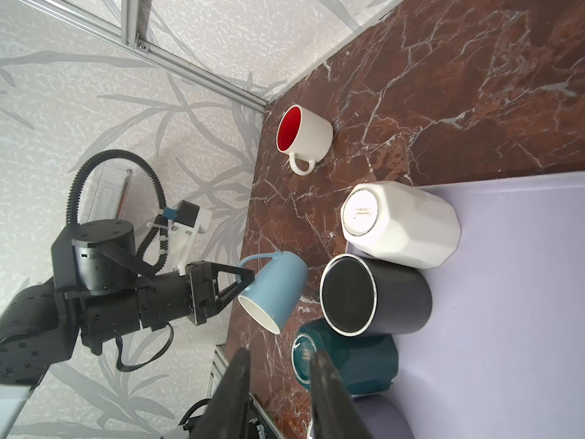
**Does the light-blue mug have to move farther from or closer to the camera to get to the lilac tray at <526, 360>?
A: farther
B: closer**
B

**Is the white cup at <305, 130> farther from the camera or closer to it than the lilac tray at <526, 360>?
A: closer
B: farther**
B

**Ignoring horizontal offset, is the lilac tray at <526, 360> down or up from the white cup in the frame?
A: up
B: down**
B

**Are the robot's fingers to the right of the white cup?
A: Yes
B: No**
B

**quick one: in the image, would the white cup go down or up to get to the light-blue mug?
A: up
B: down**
B

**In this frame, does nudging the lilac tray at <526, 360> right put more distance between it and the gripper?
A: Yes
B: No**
A

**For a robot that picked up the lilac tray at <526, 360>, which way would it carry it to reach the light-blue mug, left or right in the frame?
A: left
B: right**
A

